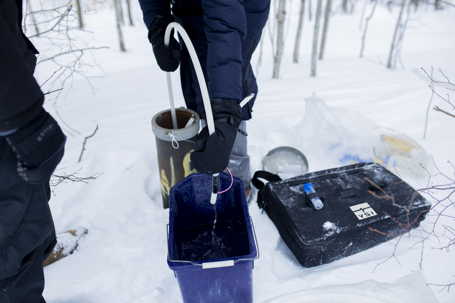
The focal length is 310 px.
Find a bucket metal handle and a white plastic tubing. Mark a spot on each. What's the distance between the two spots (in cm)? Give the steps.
Bucket metal handle: at (206, 263), depth ~ 76.0 cm
White plastic tubing: at (198, 74), depth ~ 78.3 cm
Offset in the image plane ~ 46.7 cm
Depth offset = 78.3 - 76.0 = 2.3 cm
Distance = sqrt(offset in the image plane**2 + depth offset**2) = sqrt(46.7**2 + 2.3**2) = 46.8 cm
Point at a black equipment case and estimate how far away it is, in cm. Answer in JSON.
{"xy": [337, 210], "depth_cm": 105.0}
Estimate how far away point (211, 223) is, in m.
1.13
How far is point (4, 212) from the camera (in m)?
0.63
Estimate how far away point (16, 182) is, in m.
0.63
